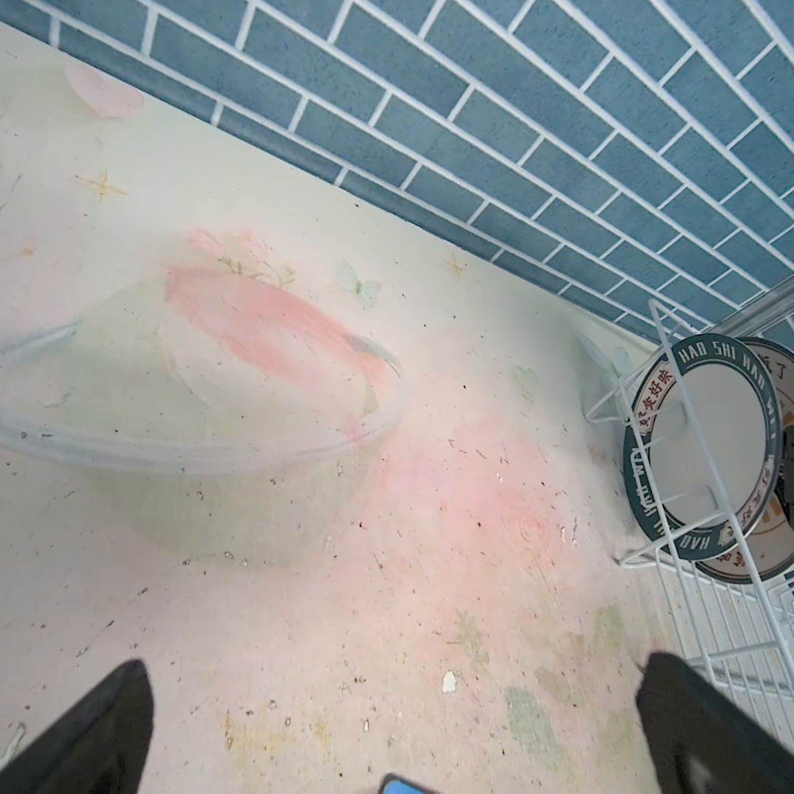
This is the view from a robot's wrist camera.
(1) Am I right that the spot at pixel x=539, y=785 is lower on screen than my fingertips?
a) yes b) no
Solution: a
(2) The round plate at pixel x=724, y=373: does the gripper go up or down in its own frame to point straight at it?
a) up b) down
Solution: b
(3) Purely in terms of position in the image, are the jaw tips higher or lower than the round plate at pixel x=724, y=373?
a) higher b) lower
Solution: b
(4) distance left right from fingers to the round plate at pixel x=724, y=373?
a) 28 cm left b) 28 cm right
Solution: b
